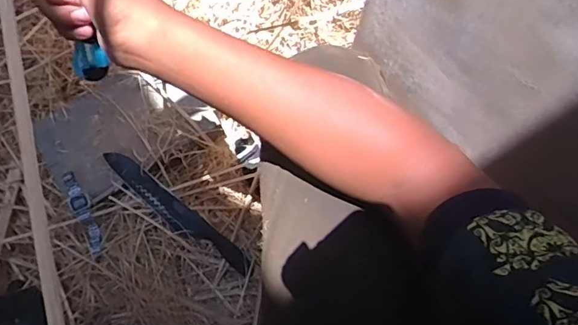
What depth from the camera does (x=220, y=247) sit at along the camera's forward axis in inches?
30.83

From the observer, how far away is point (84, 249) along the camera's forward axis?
0.79 m

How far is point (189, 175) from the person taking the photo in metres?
0.82

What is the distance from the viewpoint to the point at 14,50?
332mm

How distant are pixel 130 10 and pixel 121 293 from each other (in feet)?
1.87

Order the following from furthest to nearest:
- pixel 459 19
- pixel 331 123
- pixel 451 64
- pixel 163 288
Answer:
pixel 163 288, pixel 451 64, pixel 459 19, pixel 331 123

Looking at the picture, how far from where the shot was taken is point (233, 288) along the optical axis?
761 millimetres

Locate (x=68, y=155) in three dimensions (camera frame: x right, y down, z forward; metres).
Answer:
(-0.369, -0.011, 0.778)

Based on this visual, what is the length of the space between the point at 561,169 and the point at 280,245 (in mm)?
352

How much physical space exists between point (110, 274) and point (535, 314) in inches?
25.90

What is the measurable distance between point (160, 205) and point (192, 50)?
477mm

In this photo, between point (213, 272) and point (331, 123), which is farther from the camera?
point (213, 272)

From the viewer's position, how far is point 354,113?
1.147 ft

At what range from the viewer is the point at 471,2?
547mm

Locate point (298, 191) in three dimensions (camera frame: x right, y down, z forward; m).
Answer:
(0.008, 0.026, 0.432)

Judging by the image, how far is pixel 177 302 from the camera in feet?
2.43

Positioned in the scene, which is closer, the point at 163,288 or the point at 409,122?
the point at 409,122

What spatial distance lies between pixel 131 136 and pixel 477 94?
53.2 centimetres

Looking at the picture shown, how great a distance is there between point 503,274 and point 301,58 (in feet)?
0.84

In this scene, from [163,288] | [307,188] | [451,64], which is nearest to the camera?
[307,188]

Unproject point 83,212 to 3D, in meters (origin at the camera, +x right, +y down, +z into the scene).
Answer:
(-0.332, 0.082, 0.755)

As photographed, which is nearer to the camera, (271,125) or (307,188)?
(271,125)

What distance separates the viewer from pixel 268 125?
0.36m
